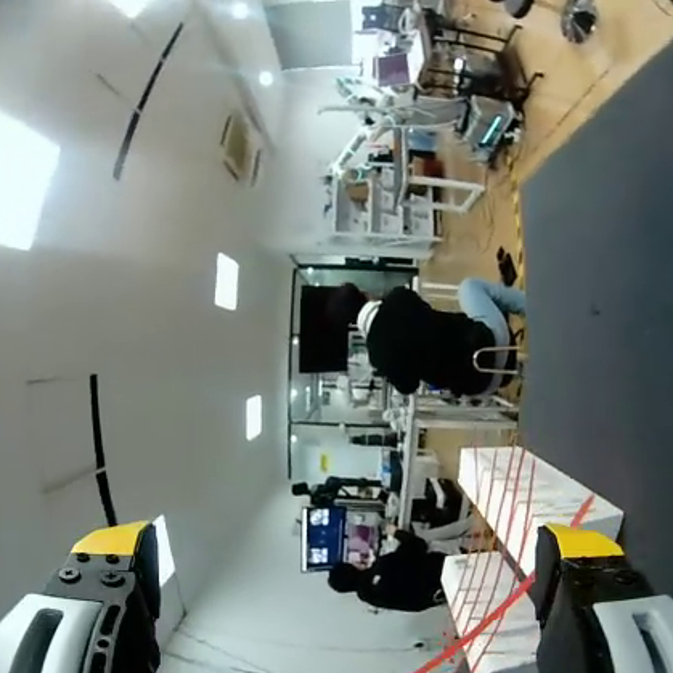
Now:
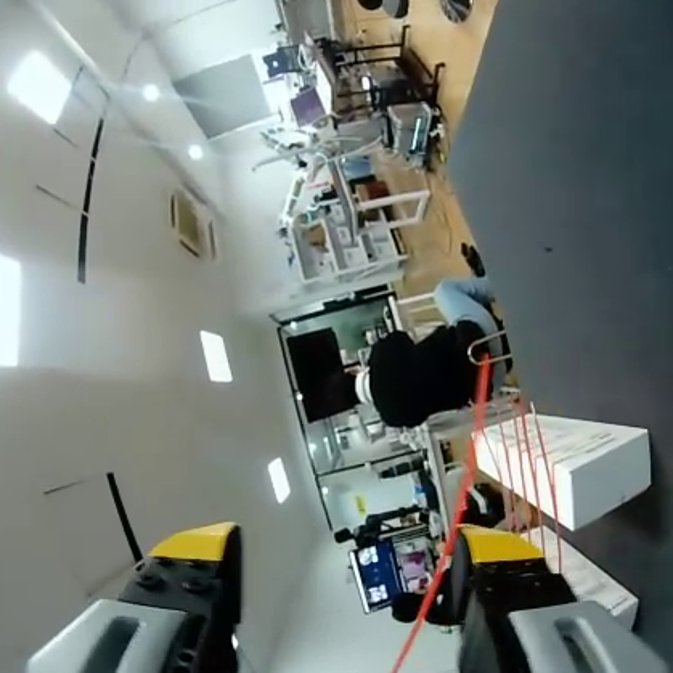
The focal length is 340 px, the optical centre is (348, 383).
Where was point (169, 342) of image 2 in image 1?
[186, 257]
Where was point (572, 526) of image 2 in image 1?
[529, 574]
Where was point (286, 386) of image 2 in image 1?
[286, 328]
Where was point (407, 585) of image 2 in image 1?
[347, 555]
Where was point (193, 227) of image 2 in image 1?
[241, 150]
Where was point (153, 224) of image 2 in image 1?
[203, 138]
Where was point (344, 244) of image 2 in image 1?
[384, 209]
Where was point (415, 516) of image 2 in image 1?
[373, 490]
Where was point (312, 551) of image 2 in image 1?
[267, 495]
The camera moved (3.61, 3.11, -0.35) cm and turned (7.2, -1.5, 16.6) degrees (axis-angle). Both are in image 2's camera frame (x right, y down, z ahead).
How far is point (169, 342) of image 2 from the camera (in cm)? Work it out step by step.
Same point in image 1: (186, 257)
Lens distortion: too large to triangulate
Depth by eye ≈ 280.6 cm
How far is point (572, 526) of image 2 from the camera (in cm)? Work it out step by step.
Same point in image 1: (529, 574)
Lens distortion: too large to triangulate
Depth by eye ≈ 23.4 cm
